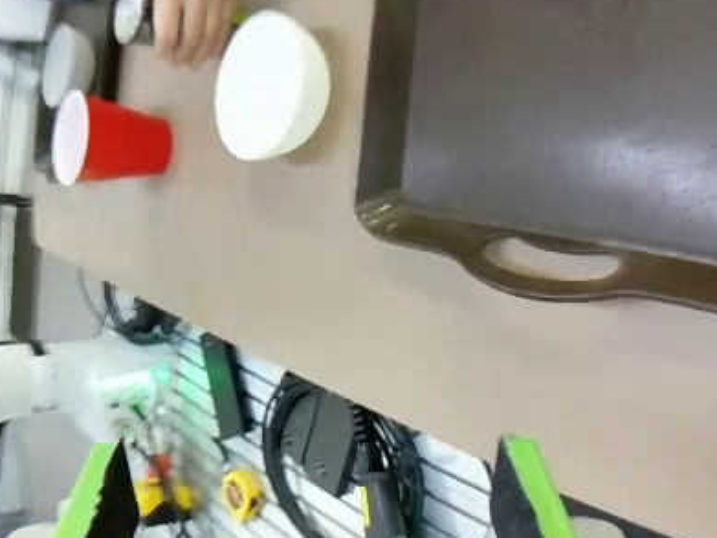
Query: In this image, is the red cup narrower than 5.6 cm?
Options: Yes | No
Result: No
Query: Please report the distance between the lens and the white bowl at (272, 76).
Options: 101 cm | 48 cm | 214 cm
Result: 48 cm
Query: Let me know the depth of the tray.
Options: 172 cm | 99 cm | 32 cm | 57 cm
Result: 32 cm
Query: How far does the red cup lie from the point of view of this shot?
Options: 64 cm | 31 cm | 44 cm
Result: 64 cm
